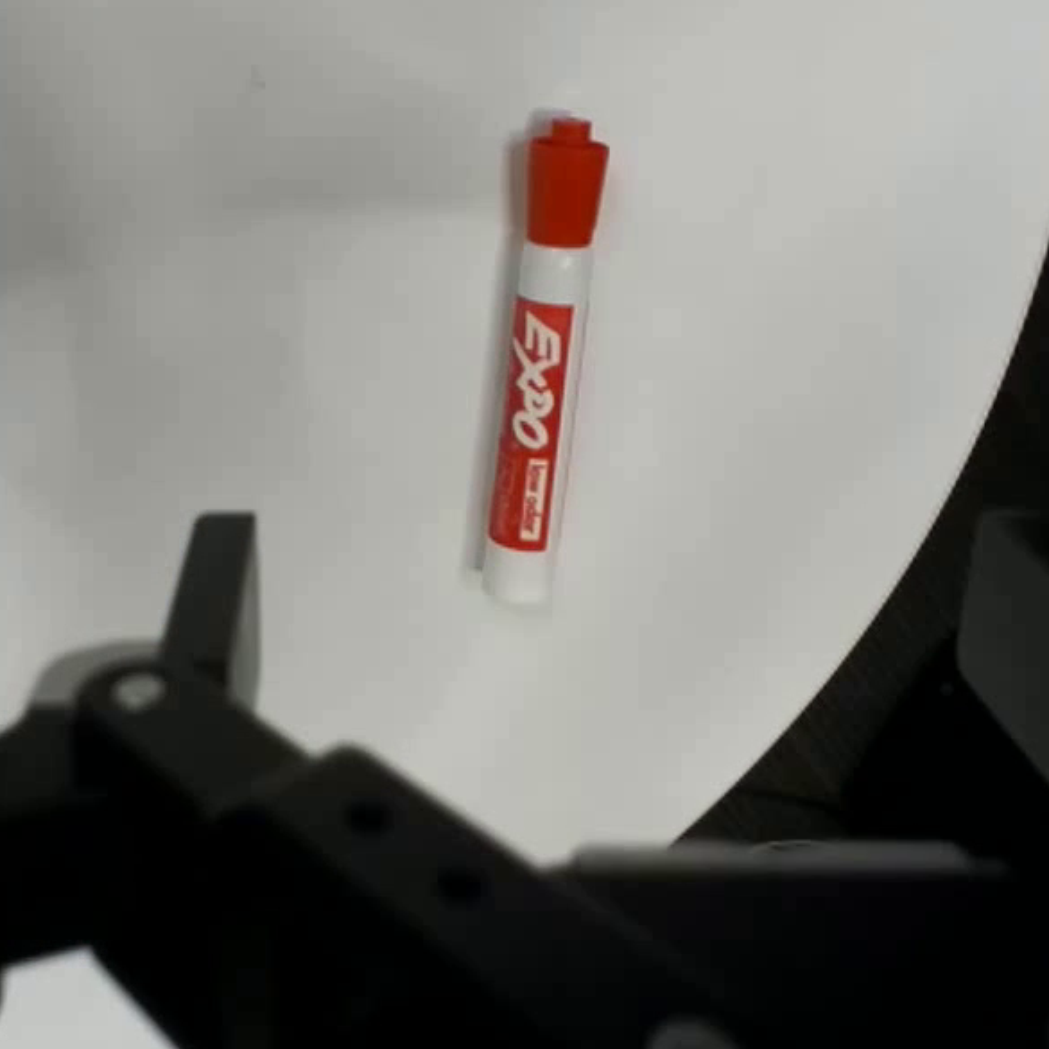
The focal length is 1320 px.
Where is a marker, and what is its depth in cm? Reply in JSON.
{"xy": [562, 151], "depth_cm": 30.0}
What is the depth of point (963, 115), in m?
0.32
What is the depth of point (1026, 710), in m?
0.14
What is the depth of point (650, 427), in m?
0.34
